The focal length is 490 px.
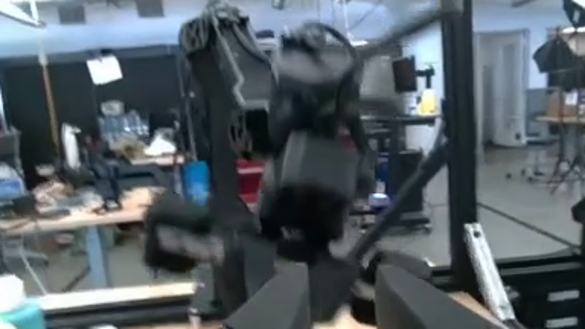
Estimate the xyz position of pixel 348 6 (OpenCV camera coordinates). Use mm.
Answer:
(555, -1555, 5020)

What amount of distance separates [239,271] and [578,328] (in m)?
0.70

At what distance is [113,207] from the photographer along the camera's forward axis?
2.05 m

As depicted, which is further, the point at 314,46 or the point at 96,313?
the point at 96,313

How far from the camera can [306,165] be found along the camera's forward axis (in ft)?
0.99

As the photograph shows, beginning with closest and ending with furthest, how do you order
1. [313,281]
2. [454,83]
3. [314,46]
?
[313,281], [314,46], [454,83]

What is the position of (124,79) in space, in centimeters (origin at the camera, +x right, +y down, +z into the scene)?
(-145.7, -72.5, 436.2)

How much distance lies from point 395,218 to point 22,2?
484.8cm

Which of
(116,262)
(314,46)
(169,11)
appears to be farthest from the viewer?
(169,11)

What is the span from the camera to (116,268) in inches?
136.06

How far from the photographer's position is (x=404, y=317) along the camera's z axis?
8.2 cm

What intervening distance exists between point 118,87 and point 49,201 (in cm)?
234.2

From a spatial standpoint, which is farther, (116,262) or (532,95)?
(532,95)

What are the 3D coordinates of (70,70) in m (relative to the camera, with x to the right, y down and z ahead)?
(-1.897, -0.796, 4.313)

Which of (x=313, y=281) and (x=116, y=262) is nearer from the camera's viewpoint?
(x=313, y=281)

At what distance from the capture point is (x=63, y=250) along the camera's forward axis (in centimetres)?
391.8

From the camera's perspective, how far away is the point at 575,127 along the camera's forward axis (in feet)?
16.11

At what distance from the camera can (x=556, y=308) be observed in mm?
757

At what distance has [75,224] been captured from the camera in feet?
6.37

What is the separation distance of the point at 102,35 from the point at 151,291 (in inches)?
170.22

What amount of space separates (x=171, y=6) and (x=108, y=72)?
2.956ft

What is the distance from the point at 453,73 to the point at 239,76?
36.5 cm

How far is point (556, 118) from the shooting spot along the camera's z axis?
4.98 meters
